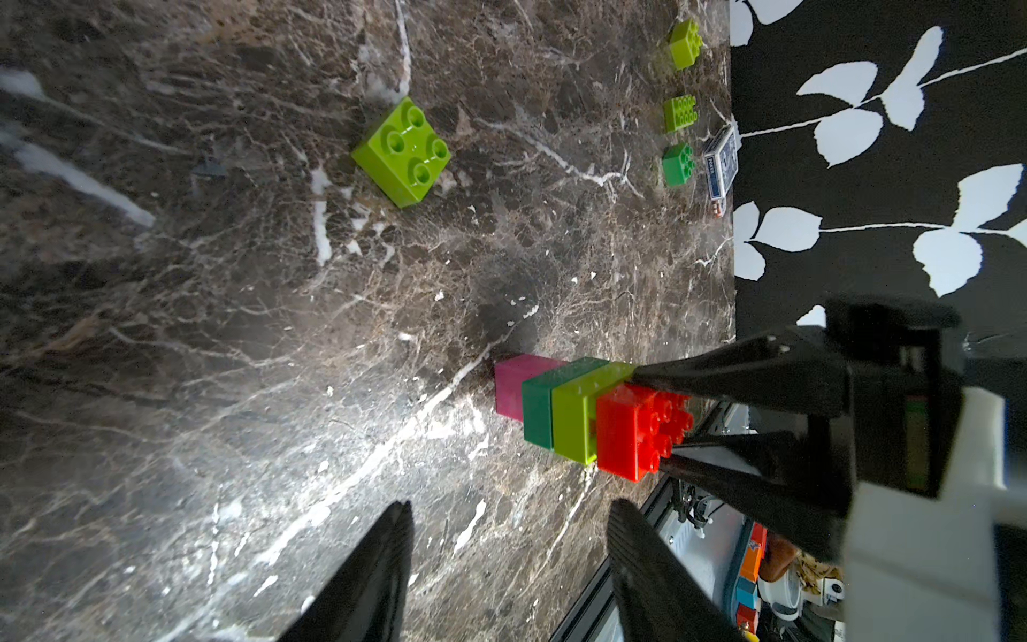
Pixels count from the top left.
Exchanging the dark green block @ (x=677, y=163) with the loose lime brick @ (x=401, y=150), does the loose lime brick @ (x=401, y=150) travel toward the image's left or right side?
right

On the horizontal interval spanning the centers of the loose lime brick @ (x=401, y=150) and the dark green block @ (x=677, y=163), which end, right or left, is the dark green block @ (x=677, y=163) at?
right

First claim: the loose lime brick @ (x=401, y=150) is closer to the camera than the dark green block @ (x=677, y=163). Second claim: the dark green block @ (x=677, y=163) is closer to the camera than the loose lime brick @ (x=401, y=150). Which should be accepted, the second claim or the first claim?
the first claim

